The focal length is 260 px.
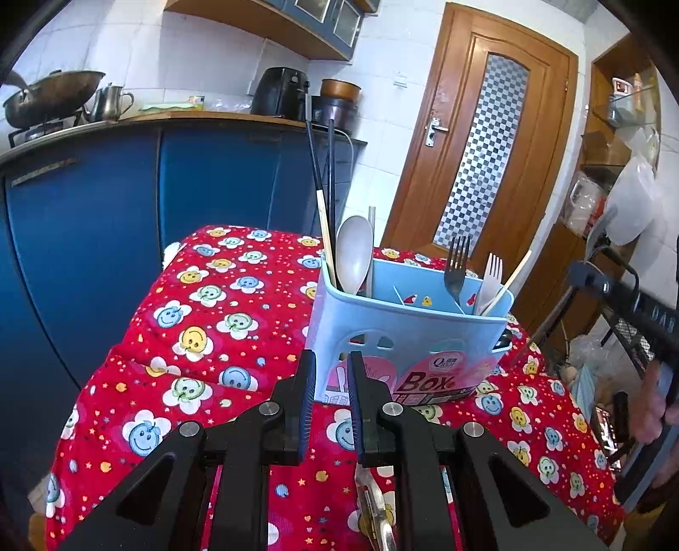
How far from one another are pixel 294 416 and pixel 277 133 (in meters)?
0.911

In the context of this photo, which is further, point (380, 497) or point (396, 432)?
point (380, 497)

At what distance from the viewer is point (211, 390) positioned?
18.9 cm

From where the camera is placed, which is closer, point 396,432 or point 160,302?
point 396,432

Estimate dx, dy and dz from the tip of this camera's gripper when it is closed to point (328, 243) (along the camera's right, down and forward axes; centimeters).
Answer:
(-0.3, -6.8, 4.9)

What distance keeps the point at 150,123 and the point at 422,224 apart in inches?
56.11

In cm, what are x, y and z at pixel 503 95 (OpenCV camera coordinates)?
(93.6, -108.1, 90.9)

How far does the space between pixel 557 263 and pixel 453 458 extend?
1334mm

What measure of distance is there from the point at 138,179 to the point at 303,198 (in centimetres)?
79.2

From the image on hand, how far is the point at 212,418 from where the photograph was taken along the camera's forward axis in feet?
0.548

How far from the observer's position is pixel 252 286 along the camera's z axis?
0.315 m

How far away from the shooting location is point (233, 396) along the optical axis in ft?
0.627

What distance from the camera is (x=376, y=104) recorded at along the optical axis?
1.261 m

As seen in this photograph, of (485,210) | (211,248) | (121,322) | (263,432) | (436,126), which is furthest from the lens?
(485,210)

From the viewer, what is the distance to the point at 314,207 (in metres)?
1.265

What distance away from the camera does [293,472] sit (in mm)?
149

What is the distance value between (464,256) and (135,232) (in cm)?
65.2

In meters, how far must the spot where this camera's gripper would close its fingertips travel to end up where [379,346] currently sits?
0.053

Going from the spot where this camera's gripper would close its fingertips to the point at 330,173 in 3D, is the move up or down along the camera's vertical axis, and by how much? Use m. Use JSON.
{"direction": "up", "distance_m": 0.117}

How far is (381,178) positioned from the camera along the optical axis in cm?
146.7

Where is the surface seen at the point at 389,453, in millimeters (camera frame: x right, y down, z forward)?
(16, 47, 64)

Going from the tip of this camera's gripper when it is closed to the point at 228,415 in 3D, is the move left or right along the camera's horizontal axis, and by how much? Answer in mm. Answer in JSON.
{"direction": "left", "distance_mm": 81}

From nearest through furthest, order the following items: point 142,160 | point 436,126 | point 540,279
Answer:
point 142,160, point 540,279, point 436,126

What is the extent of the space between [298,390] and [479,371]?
0.654 ft

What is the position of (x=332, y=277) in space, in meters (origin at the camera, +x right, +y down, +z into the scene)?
(-0.001, -0.009, 0.186)

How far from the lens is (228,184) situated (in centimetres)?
69.5

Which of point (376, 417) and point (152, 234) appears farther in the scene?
point (152, 234)
